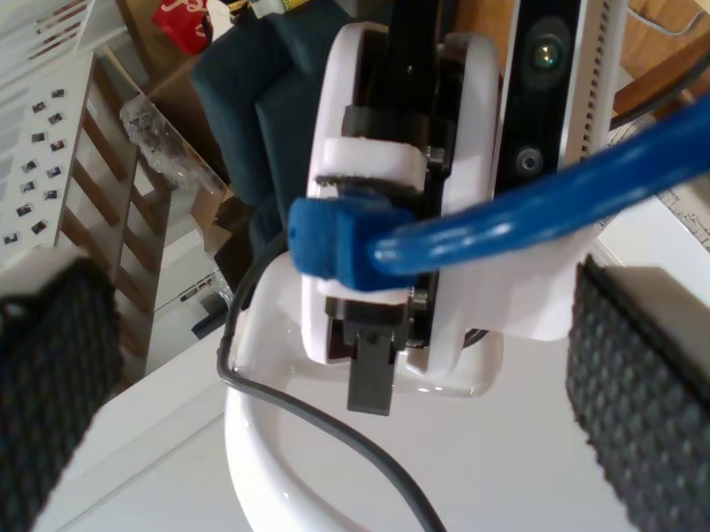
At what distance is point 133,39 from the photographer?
146.23 inches

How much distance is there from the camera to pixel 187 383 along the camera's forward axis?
4.271 ft

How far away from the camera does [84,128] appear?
3.575m

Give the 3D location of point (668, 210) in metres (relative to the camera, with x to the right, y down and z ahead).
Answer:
(0.606, -0.108, 1.344)

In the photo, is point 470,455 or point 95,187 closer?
point 470,455

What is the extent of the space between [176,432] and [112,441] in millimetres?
110

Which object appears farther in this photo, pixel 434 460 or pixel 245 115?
pixel 245 115

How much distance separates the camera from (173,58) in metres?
3.491

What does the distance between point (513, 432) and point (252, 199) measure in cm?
130.4

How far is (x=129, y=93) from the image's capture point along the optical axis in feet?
12.076

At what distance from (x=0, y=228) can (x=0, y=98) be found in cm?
78.2

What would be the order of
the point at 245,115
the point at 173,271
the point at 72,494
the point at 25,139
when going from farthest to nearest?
the point at 173,271 → the point at 25,139 → the point at 245,115 → the point at 72,494

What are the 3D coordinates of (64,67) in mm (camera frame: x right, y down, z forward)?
(-1452, -992, 3512)

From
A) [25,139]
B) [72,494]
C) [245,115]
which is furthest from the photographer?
[25,139]

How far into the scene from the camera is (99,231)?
394.2 cm

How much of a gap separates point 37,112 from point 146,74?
0.597 metres

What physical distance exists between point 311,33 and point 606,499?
1408mm

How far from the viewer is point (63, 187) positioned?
3.131 m

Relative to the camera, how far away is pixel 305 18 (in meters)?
1.951

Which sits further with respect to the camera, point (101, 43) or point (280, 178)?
point (101, 43)

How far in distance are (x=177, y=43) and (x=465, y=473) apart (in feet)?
7.882

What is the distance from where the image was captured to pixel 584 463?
1.369 metres

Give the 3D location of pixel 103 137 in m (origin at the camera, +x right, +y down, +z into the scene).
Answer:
(-1.363, -0.698, 3.800)
